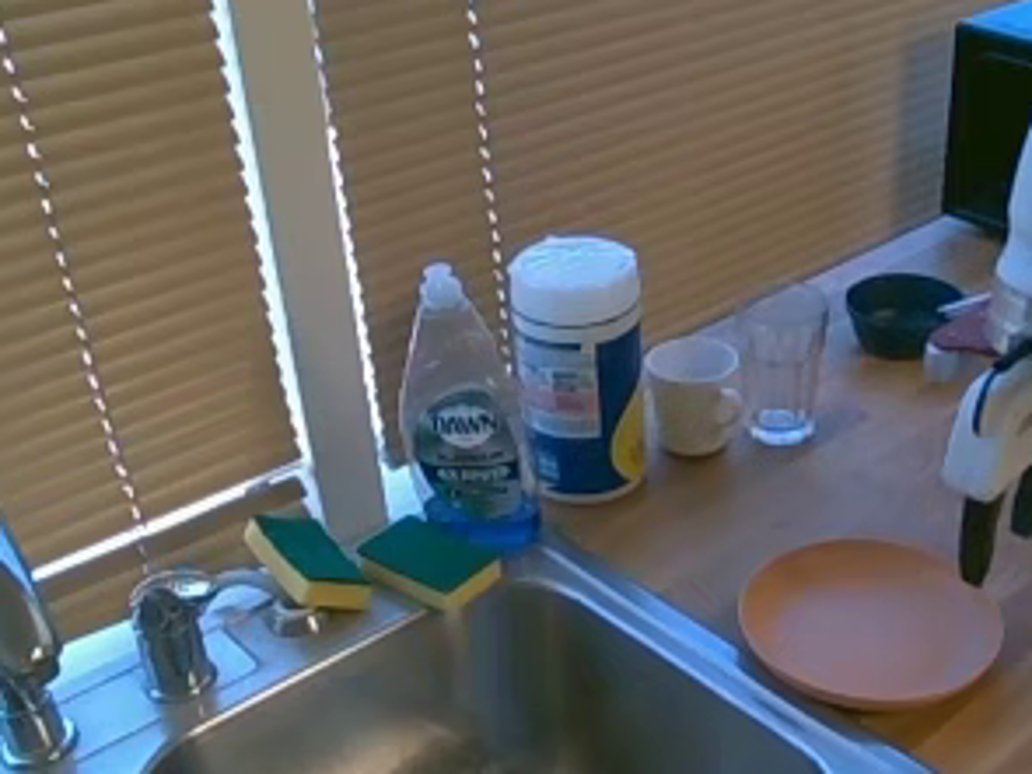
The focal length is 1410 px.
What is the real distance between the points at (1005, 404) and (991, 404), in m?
0.009
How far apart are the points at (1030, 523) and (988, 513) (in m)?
0.113
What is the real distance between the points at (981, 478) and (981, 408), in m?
0.049
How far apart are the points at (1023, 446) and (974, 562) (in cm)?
10.3
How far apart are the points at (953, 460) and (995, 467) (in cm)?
2.8
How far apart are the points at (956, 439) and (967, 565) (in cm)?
13.3
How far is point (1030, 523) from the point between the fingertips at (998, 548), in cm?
4.0
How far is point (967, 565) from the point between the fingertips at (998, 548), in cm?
5.0
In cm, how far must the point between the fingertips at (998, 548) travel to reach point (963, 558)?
5.2
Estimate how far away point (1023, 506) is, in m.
1.069
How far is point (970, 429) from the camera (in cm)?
91.1
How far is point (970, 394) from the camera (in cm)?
90.9
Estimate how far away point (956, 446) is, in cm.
91.9
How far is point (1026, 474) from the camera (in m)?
1.058
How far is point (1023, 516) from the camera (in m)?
1.073
